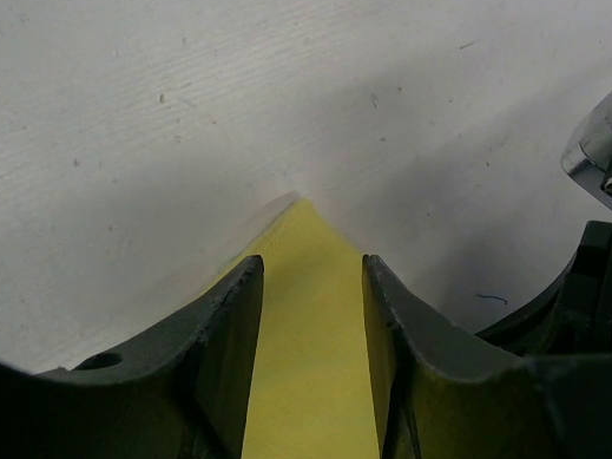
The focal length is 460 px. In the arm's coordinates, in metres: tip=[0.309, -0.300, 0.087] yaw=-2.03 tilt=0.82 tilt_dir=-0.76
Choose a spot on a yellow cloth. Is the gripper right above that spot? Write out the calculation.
Yellow cloth: at (311, 404)
Where the gripper would land: (272, 226)
Gap right in the image ≈ 0.018 m
Gap up in the image ≈ -0.087 m
Image right, in the arm's axes = (cos(yaw), sin(yaw)) = (cos(-2.03), sin(-2.03)) = (-0.443, -0.896)
Image up, in the arm's axes = (-sin(yaw), cos(yaw)) = (0.896, -0.443)
Move = gap right × image right + gap up × image up = 0.018 × (-0.443, -0.896) + (-0.087) × (0.896, -0.443) = (-0.086, 0.022) m
Goal = tip + move = (0.309, -0.300) + (-0.086, 0.022) = (0.223, -0.278) m
Length of the move = √((-0.086)² + 0.022²) = 0.089 m
Lined up (within 0.02 m)? 0.089 ≥ 0.02, so no
